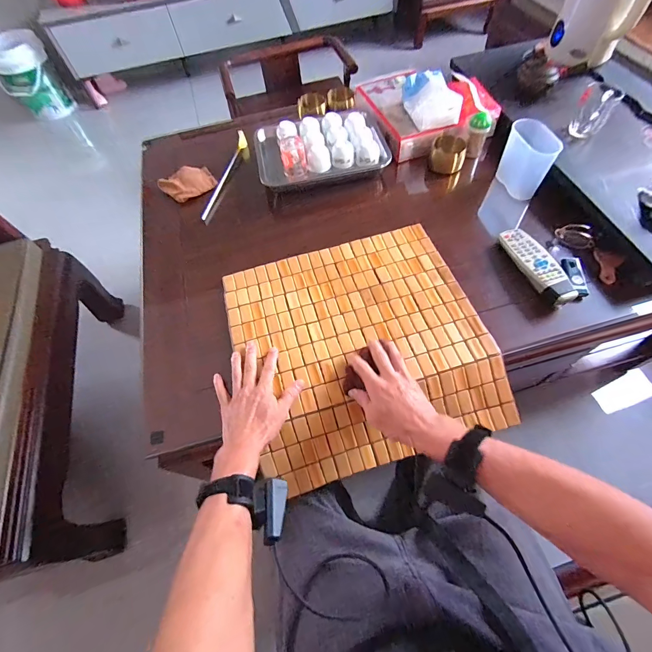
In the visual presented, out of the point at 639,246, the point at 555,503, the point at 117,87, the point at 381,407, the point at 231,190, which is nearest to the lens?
the point at 555,503

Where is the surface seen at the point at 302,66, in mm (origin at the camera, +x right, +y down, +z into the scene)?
(-107, -1165, 1535)

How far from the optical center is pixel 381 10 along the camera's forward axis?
2079mm

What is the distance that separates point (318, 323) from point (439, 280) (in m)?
0.234

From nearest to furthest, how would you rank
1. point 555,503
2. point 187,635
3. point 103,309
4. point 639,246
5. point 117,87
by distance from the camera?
point 187,635 < point 555,503 < point 639,246 < point 103,309 < point 117,87

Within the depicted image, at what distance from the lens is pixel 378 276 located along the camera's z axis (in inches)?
25.13

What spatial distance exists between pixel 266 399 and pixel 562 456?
1.053 metres

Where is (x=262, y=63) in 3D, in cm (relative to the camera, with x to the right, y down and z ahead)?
(-27.7, -115.7, 150.1)

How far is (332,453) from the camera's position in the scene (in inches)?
21.11

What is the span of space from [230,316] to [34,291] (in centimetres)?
66.8

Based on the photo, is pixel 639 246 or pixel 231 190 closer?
pixel 639 246

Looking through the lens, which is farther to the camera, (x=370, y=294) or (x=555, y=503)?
(x=370, y=294)

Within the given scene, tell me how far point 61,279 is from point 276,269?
793mm

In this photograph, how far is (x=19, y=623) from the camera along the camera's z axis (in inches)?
35.20

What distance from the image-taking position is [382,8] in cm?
207.2

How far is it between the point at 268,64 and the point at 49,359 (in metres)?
1.466

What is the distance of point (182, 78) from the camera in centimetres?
221.2

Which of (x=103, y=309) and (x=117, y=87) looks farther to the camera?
(x=117, y=87)

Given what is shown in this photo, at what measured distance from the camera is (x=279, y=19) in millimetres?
2025

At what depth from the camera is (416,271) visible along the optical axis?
2.090 feet

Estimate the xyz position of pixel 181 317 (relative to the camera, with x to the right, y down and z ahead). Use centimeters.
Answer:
(-27.3, -1.7, 64.6)

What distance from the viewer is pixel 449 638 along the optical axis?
1.290ft

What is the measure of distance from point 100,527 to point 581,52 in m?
1.659
